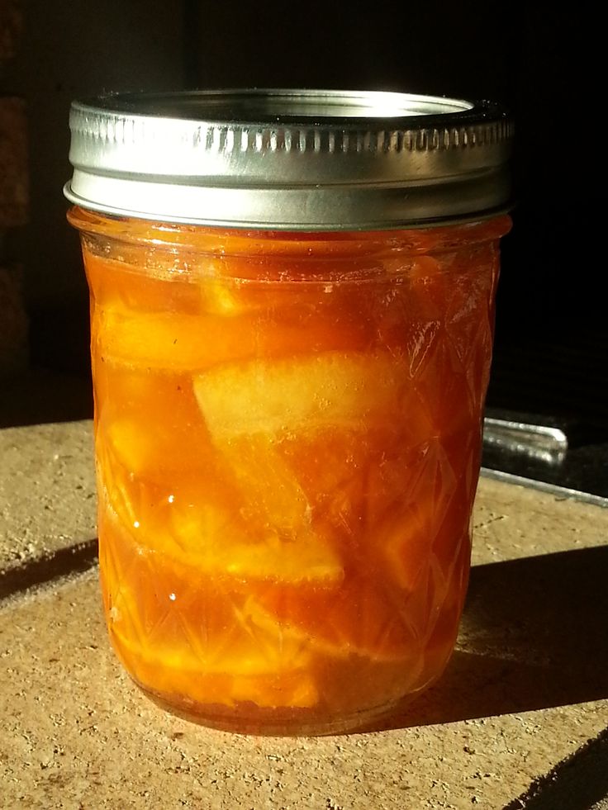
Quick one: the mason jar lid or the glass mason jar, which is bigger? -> glass mason jar
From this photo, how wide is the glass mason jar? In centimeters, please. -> 6.4
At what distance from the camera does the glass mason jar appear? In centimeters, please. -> 26.6
